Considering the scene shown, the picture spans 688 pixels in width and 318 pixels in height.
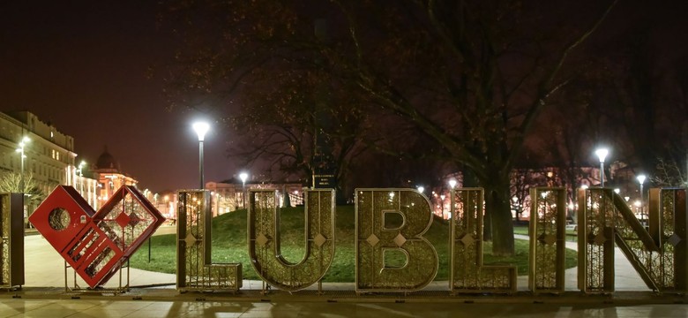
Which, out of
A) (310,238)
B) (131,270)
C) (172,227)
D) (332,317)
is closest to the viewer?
(332,317)

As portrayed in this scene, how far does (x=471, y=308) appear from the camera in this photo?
12148mm

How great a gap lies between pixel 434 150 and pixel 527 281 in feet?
55.1

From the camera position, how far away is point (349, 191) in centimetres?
7475

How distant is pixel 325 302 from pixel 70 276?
27.9 feet

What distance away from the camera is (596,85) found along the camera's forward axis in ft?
73.6

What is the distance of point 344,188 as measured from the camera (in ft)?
180

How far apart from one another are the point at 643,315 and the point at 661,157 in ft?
121

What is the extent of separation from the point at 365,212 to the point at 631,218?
596 cm

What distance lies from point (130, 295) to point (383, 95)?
953 cm

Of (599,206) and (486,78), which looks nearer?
(599,206)

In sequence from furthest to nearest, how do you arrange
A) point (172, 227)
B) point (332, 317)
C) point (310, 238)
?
point (172, 227), point (310, 238), point (332, 317)

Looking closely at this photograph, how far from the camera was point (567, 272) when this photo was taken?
17609mm

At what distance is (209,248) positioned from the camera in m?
13.8

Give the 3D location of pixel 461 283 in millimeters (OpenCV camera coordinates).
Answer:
(2644, 2783, 13281)

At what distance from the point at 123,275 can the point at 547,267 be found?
11.8 m

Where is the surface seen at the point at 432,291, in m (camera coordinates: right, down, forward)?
(2.07, 3.10, 13.82)

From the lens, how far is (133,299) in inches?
520

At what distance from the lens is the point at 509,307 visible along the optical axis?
12234 millimetres

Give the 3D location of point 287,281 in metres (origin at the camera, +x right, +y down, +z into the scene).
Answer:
(-1.27, 2.78, 13.46)

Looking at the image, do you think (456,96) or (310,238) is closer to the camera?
(310,238)

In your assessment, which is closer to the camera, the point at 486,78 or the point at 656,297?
the point at 656,297

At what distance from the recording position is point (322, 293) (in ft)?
44.4
